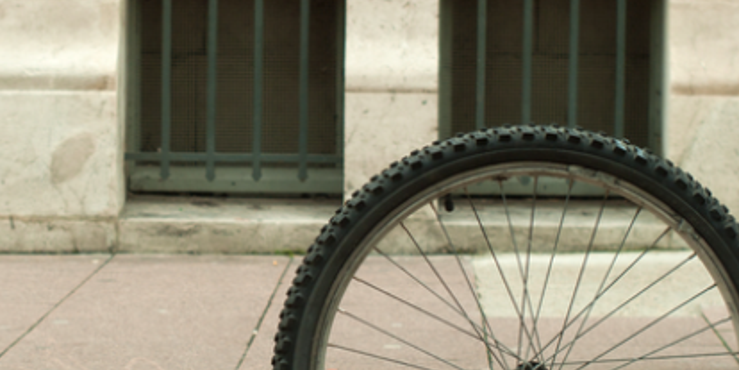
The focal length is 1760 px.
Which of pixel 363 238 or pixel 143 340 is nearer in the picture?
pixel 363 238

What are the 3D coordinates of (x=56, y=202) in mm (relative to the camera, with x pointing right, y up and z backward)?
(-1757, -97, -9804)

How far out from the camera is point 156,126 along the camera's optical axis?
11031mm

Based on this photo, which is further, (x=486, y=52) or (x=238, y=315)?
(x=486, y=52)

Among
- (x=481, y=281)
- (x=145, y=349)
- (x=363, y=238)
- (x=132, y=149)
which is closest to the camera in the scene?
(x=363, y=238)

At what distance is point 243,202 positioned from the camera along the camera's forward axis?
10.6m

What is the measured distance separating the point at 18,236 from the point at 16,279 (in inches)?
48.3

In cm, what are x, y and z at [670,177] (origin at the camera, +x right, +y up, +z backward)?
(55, 1, -327)

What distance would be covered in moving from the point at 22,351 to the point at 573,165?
3.78 m

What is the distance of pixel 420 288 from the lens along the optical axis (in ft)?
27.4

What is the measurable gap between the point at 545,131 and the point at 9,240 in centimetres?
697

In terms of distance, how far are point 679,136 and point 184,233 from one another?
110 inches

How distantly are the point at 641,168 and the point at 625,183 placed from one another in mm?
41

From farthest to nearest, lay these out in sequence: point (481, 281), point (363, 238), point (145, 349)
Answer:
point (481, 281) > point (145, 349) > point (363, 238)

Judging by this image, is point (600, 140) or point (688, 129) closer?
point (600, 140)

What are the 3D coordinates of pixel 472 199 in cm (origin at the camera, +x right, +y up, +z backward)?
(22, -3, -376)

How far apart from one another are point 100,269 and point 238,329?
210 centimetres

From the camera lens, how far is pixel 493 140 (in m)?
3.26

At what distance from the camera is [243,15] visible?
10945 mm

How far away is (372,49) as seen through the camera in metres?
9.96

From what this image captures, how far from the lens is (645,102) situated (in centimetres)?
1110

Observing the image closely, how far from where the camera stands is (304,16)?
10.5m

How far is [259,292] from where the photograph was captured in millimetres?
8322
